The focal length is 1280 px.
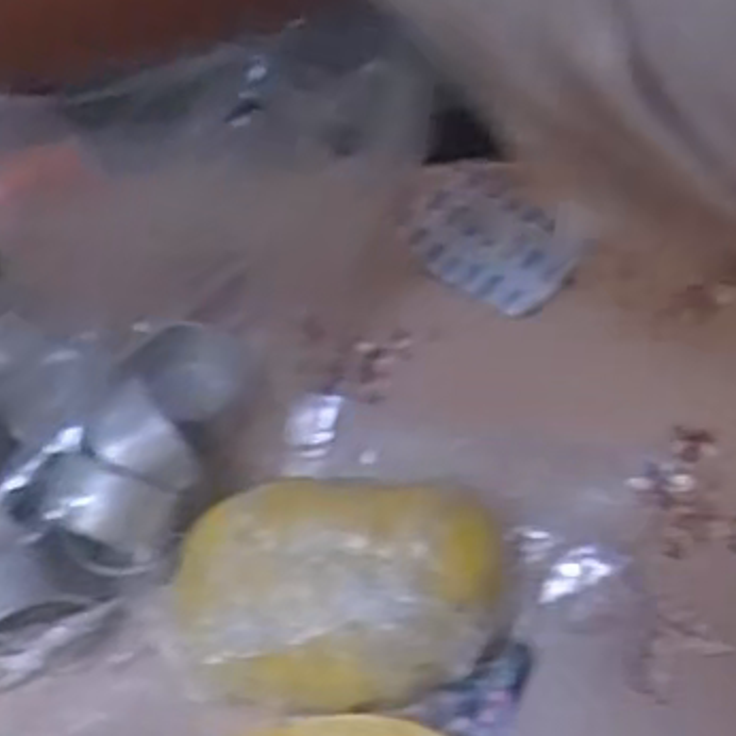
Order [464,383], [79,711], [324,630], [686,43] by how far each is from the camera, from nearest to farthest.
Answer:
[686,43] < [324,630] < [79,711] < [464,383]

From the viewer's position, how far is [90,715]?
0.415 meters

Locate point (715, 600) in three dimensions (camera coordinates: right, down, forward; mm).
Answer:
(115, 77, 409)

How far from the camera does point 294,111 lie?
19.58 inches

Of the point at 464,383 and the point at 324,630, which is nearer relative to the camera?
the point at 324,630

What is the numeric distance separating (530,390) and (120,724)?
0.183m

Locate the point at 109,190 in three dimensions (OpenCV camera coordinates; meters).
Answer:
(-0.095, -0.065, 0.504)

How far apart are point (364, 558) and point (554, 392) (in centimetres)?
11.9

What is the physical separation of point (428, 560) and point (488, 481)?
69 millimetres

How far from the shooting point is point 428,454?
452 mm

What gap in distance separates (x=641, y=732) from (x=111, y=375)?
0.701 feet

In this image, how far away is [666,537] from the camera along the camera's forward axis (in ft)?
1.388

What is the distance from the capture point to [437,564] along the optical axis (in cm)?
38.0

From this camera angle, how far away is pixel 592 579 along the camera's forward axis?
41.4 cm

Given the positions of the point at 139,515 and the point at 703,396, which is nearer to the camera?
the point at 139,515

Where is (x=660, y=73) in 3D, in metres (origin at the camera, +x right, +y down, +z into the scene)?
(0.060, -0.061, 0.265)

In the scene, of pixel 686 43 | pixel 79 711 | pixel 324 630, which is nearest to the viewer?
pixel 686 43

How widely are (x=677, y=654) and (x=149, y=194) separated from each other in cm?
26.2

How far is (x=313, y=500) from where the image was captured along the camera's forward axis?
1.304 ft

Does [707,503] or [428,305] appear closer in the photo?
[707,503]

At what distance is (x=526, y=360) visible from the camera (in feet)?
1.565

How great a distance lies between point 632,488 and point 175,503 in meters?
0.154

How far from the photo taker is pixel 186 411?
1.502 feet
